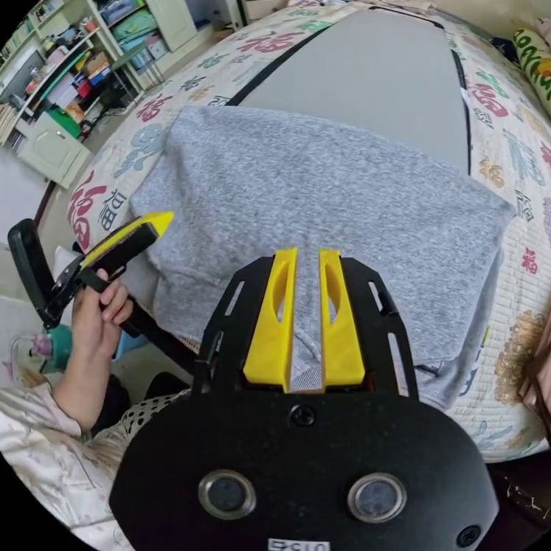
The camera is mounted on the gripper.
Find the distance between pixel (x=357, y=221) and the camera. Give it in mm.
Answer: 308mm.
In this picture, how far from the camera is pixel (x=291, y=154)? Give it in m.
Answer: 0.350m.
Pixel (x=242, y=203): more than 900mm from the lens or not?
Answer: No.
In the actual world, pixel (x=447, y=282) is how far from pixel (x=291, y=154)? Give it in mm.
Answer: 374mm.
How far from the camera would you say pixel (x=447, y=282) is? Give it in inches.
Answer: 11.2in.
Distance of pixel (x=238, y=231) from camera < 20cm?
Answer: No.
